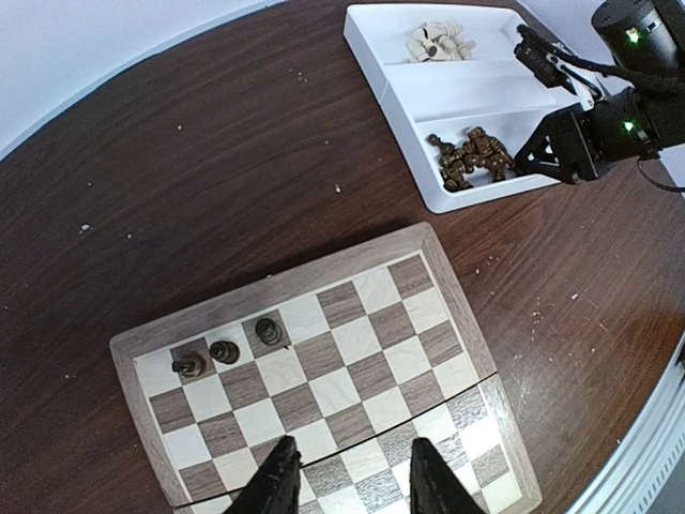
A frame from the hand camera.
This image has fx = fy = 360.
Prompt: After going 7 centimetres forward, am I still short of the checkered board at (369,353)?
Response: yes

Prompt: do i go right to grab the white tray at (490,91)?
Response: yes

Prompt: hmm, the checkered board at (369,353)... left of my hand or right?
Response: Right for the checkered board at (369,353).

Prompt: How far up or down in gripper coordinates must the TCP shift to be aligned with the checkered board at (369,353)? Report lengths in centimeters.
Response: It's 8.4 centimetres down.

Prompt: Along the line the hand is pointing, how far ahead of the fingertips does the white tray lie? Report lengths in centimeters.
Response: 38.4 centimetres more.

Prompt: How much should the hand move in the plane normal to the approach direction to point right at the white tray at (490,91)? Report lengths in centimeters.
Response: You'd move 16.6 centimetres right and 12.5 centimetres up.

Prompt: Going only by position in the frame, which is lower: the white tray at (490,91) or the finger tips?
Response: In the frame, the finger tips appear lower than the white tray at (490,91).

